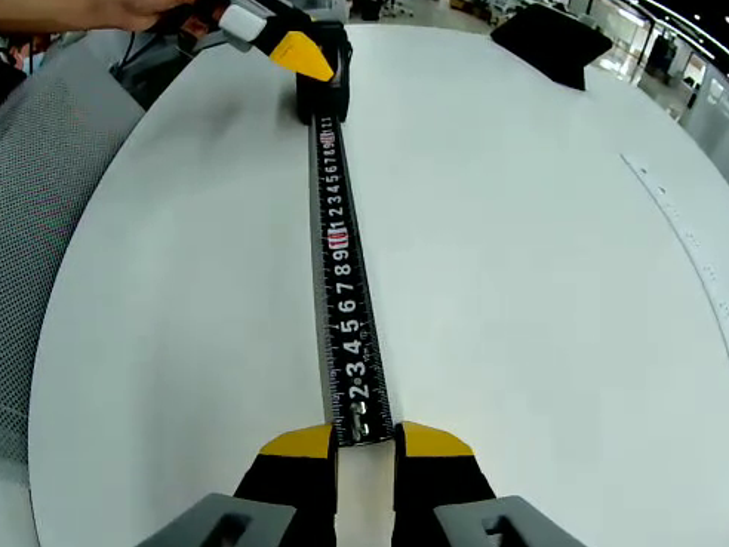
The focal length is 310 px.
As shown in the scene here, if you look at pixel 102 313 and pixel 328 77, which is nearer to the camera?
pixel 102 313

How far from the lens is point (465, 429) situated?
0.121 m

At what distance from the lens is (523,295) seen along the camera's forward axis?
155 mm

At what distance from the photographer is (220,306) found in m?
0.150

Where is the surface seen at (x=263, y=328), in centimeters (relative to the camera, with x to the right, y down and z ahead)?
(-4.9, 2.7, 14.5)

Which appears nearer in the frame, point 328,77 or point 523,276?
point 523,276

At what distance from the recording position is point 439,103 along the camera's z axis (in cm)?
27.2

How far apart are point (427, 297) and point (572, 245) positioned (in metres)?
0.112

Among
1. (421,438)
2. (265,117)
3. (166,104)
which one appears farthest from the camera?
(166,104)

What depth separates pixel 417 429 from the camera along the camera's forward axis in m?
0.099

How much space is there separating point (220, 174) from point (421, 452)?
216 mm

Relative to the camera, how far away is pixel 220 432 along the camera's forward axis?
0.117 m

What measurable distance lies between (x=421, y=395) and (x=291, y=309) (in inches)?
2.90

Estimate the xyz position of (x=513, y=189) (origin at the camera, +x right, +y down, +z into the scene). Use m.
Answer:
(0.106, -0.060, 0.200)

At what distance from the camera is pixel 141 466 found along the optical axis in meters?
0.102

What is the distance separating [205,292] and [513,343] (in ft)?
0.531

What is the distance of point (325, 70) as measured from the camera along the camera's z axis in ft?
0.727

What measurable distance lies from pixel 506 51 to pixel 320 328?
23.67 inches

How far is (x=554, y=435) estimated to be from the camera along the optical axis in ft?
0.381

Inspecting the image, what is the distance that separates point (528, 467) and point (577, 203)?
7.42 inches

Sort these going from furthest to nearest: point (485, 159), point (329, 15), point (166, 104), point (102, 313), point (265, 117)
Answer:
1. point (329, 15)
2. point (166, 104)
3. point (265, 117)
4. point (485, 159)
5. point (102, 313)

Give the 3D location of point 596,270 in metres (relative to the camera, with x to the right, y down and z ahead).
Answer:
(0.151, -0.002, 0.164)
